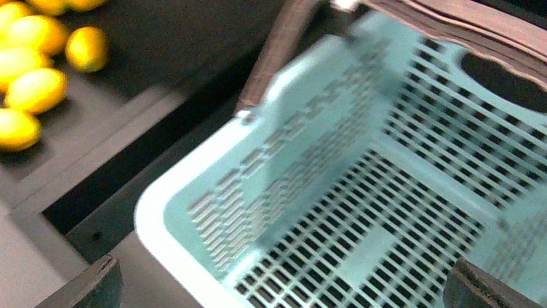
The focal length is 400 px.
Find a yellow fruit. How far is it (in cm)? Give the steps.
Location: (2, 129)
Endpoints: (0, 150), (7, 109)
Size in the image = sqrt((7 - 0)**2 + (150 - 109)**2) = 42 px
Physical size ~ 5.4 cm
Depth = focal length * physical size / size in the image = 400 * 5.4 / 42 = 51.4 cm
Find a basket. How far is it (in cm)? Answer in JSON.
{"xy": [318, 222], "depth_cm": 45.8}
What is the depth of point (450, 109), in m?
0.43
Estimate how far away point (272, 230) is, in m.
0.45
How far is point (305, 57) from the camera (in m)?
0.31
